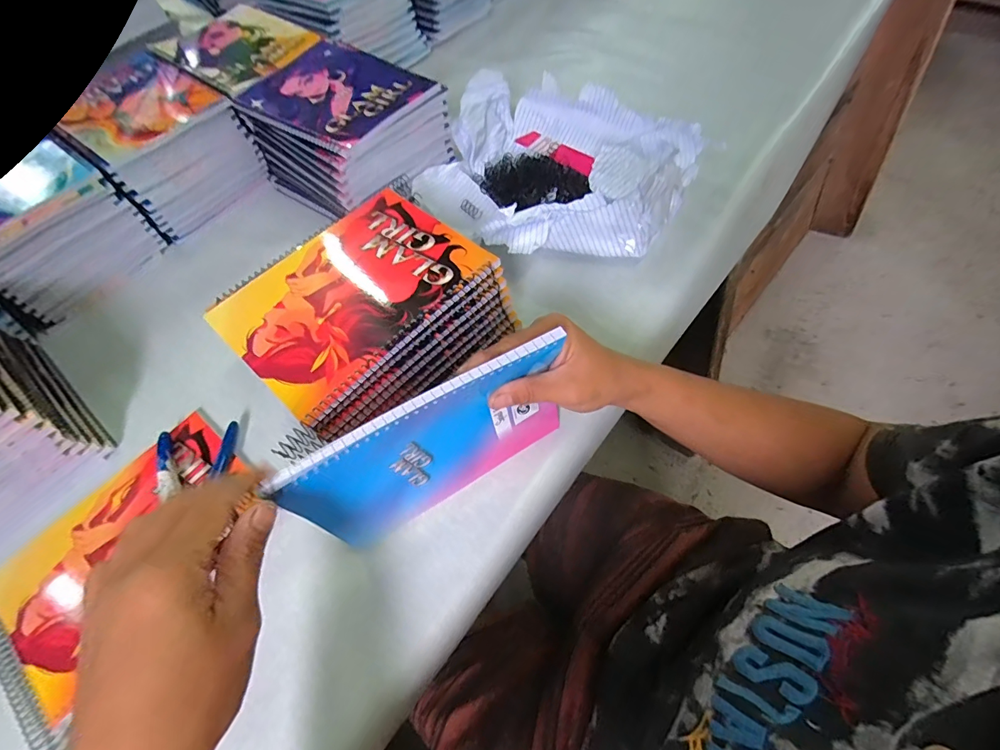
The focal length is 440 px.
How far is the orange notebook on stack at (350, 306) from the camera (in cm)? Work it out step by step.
Endpoints: (256, 374), (432, 215)
Physical span: about 19.5 cm
Apparent span = sqrt((432 - 256)^2 + (374 - 215)^2) = 237 px
Distance = focal length * physical span / apparent span = 440 * 19.5 / 237 = 36.2 cm
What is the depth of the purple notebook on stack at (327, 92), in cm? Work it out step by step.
Endpoints: (234, 104), (444, 89)
Physical span: about 23.7 cm
Apparent span = sqrt((444 - 234)^2 + (104 - 89)^2) = 211 px
Distance = focal length * physical span / apparent span = 440 * 23.7 / 211 = 49.4 cm
